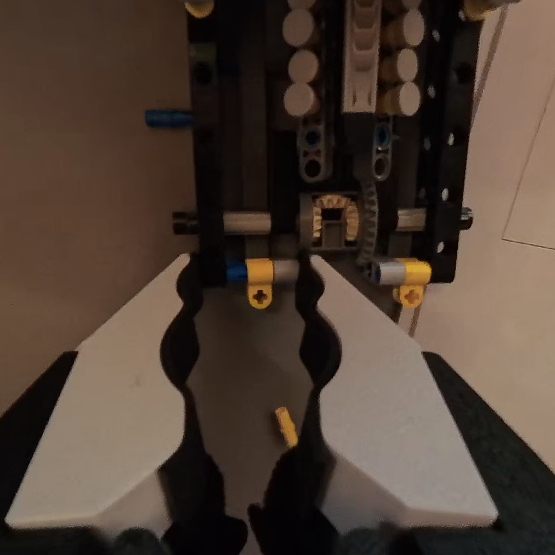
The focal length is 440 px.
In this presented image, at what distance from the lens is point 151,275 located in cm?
15.3

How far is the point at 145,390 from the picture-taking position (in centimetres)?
8.2

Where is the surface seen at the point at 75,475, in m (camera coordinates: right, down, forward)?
(-0.032, 0.032, 0.065)

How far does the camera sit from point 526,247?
168 millimetres

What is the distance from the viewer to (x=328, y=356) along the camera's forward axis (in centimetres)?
9.7

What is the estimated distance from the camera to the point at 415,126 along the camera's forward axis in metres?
0.146

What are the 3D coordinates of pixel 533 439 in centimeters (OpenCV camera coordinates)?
(10.7, 7.0, 18.4)

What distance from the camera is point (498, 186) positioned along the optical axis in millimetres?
162

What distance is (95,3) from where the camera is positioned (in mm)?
136

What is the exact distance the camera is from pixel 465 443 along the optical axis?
7.3cm

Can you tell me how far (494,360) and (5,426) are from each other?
16.8 centimetres

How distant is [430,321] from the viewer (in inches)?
6.64

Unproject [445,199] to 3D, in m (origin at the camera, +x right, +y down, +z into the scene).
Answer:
(0.052, -0.023, 0.142)
